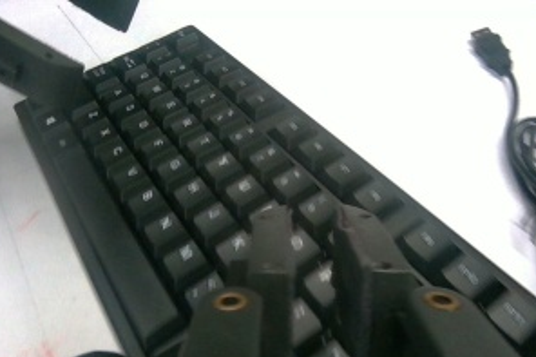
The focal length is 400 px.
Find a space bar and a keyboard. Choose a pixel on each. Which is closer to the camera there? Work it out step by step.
Space bar: at (151, 310), depth: about 14.5 cm
Keyboard: at (187, 149), depth: about 19.4 cm
Depths: 14.5 < 19.4
Closer to the camera: space bar
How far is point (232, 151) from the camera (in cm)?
19.4
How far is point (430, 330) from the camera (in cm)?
6.4
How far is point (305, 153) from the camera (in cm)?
18.3
